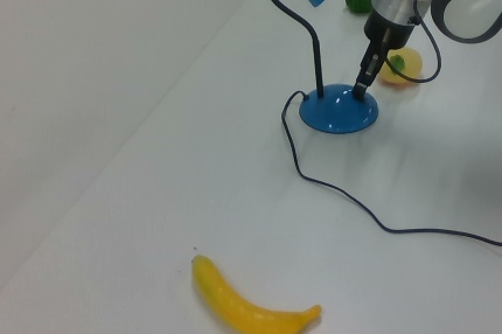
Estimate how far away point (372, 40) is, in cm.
111.8
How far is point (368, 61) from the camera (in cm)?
114.0
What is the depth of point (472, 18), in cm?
93.9
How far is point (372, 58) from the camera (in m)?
1.134
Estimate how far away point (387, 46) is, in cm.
111.5
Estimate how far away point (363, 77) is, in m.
1.141
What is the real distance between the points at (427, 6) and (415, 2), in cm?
3.0
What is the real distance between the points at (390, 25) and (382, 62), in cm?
6.9
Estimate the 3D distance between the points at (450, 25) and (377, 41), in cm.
17.5
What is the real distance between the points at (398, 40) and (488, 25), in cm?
18.9
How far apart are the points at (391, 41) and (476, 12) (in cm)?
19.5
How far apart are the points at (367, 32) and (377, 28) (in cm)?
2.5
